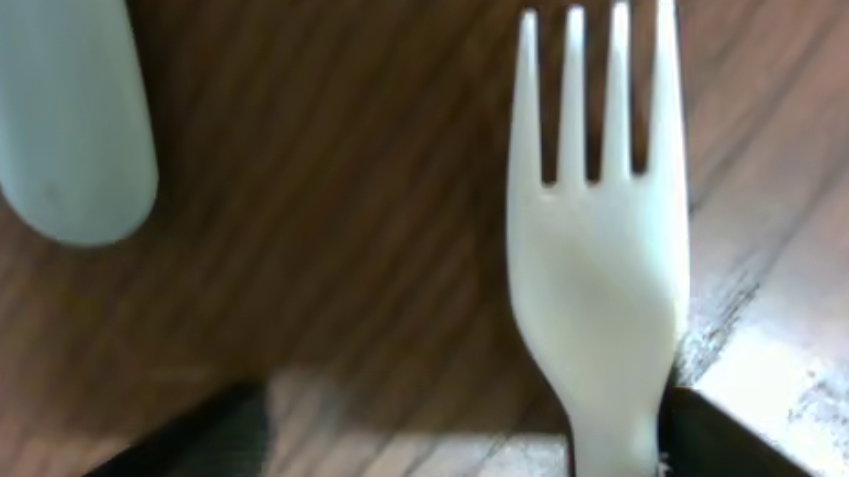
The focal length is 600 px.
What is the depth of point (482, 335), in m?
0.095
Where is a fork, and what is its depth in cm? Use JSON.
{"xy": [601, 262], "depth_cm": 8.6}
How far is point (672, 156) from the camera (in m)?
0.084
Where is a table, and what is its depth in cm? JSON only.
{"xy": [339, 145], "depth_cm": 8.7}
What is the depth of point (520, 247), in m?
0.087
